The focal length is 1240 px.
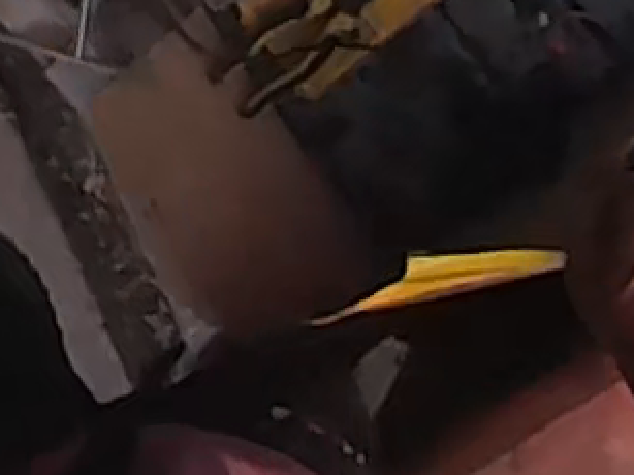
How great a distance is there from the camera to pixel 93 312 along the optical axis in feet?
5.092

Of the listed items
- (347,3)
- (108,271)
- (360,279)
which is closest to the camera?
(347,3)

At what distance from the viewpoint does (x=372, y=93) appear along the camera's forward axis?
3.341 feet

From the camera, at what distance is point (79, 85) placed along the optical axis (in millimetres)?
1061

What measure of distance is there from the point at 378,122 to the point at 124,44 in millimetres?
241

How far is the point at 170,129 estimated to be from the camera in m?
1.033

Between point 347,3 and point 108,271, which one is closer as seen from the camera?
point 347,3

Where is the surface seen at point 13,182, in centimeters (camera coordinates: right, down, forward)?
(-38.1, -6.8, 153.0)

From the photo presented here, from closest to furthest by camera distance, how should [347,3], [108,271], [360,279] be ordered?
[347,3], [360,279], [108,271]

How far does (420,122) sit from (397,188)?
59 millimetres

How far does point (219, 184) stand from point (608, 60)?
32.6 cm

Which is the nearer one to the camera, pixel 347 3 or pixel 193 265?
pixel 347 3

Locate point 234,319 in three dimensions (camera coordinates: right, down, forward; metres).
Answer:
(-0.071, 0.070, 1.070)

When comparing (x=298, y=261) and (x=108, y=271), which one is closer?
(x=298, y=261)

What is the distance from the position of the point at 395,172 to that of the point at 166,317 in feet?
1.954

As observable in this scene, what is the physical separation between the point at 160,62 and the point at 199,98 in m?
0.045

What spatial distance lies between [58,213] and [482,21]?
750 mm

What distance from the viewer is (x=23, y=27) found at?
1.060m

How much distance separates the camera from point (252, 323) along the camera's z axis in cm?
106.7

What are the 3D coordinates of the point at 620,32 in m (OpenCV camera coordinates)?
(0.224, -0.153, 0.938)

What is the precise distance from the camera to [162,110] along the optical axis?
1029mm

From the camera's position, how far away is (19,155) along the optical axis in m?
1.539

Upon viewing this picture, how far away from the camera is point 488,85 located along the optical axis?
3.250 feet
